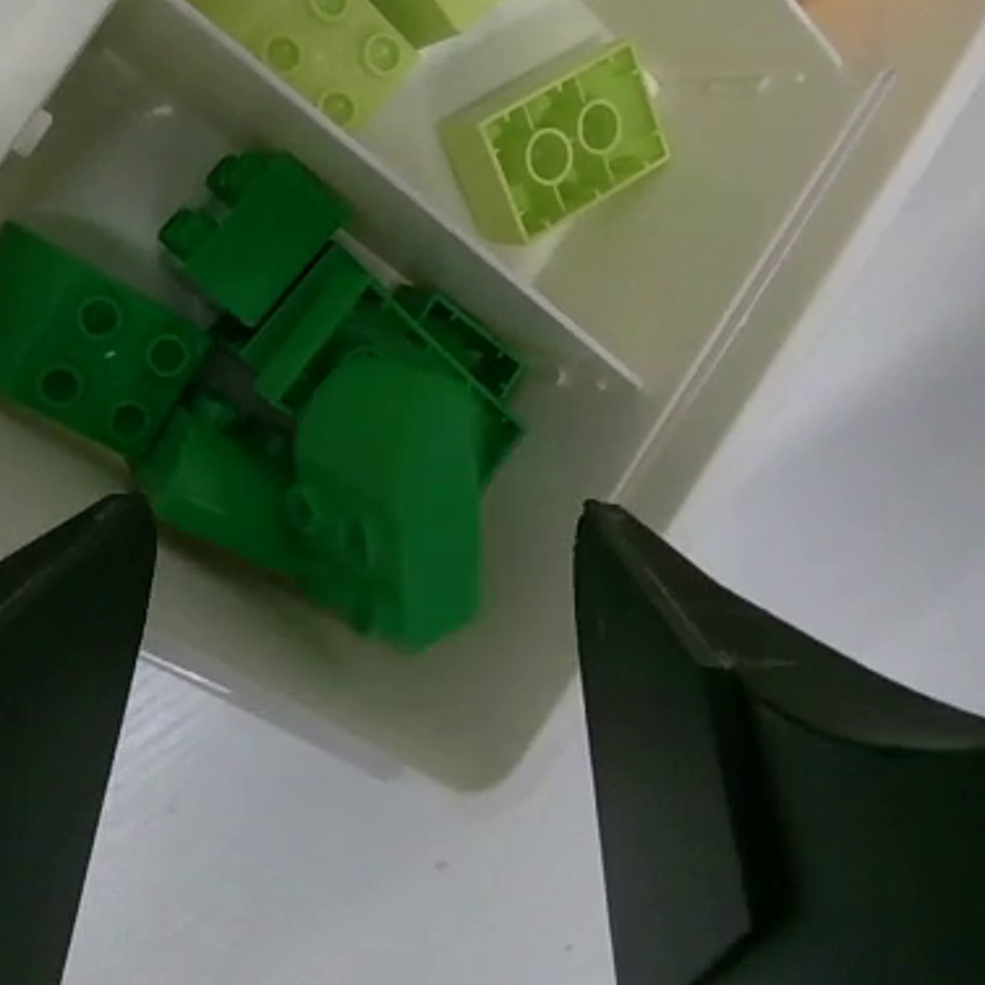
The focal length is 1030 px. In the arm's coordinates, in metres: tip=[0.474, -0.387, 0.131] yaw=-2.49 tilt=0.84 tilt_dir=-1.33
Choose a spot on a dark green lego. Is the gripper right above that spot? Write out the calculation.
Dark green lego: pixel (40, 333)
Where the gripper would land: (224, 450)
Error right in the picture ≈ -0.035 m
Error up in the picture ≈ 0.024 m
Picture right, in the arm's axes = (cos(yaw), sin(yaw)) = (cos(-2.49), sin(-2.49)) = (-0.795, -0.606)
Picture up, in the arm's axes = (-sin(yaw), cos(yaw)) = (0.606, -0.795)
Move = error right × picture right + error up × picture up = -0.035 × (-0.795, -0.606) + 0.024 × (0.606, -0.795) = (0.042, 0.002) m
Goal = tip + move = (0.474, -0.387) + (0.042, 0.002) = (0.516, -0.385) m
Length of the move = √(0.042² + 0.002²) = 0.042 m
Lined up (within 0.02 m)? 0.042 ≥ 0.02, so no
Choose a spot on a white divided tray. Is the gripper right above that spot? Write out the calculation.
White divided tray: pixel (808, 105)
Where the gripper would land: (224, 450)
Error right in the picture ≈ 0.127 m
Error up in the picture ≈ 0.074 m
Picture right, in the arm's axes = (cos(yaw), sin(yaw)) = (cos(-2.49), sin(-2.49)) = (-0.795, -0.606)
Picture up, in the arm's axes = (-sin(yaw), cos(yaw)) = (0.606, -0.795)
Move = error right × picture right + error up × picture up = 0.127 × (-0.795, -0.606) + 0.074 × (0.606, -0.795) = (-0.056, -0.136) m
Goal = tip + move = (0.474, -0.387) + (-0.056, -0.136) = (0.418, -0.523) m
Length of the move = √((-0.056)² + (-0.136)²) = 0.147 m
Lined up (within 0.02 m)? 0.147 ≥ 0.02, so no
